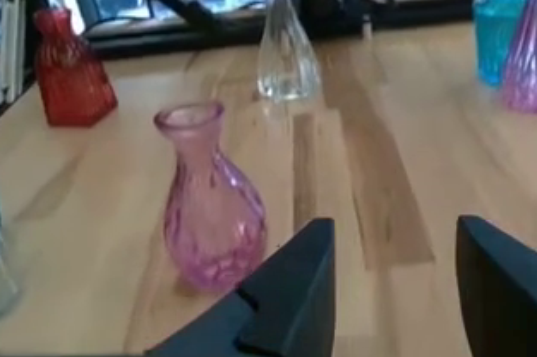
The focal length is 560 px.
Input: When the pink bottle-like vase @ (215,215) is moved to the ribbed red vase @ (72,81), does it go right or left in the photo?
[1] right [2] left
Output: [2] left
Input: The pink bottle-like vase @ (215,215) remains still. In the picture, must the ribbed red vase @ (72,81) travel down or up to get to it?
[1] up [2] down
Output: [2] down
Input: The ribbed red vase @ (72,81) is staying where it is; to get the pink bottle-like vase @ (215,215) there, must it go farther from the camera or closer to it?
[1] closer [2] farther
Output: [2] farther
